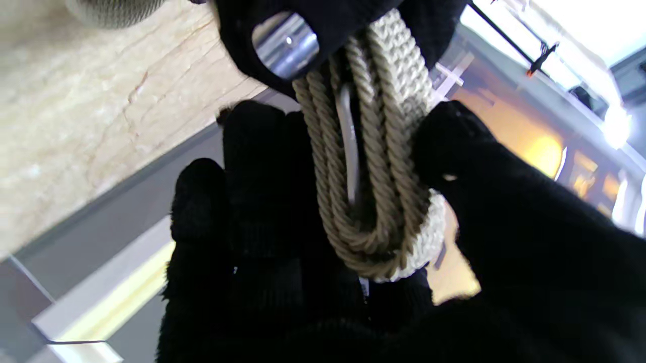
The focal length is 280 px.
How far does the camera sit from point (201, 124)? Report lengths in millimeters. 452 millimeters
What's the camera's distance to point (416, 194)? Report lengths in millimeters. 85 millimeters
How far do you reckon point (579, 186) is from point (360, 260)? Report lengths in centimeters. 91.7 centimeters
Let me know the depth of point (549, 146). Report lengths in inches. 30.1 inches
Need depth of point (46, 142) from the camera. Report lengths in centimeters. 24.8 centimeters
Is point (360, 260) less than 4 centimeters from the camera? no
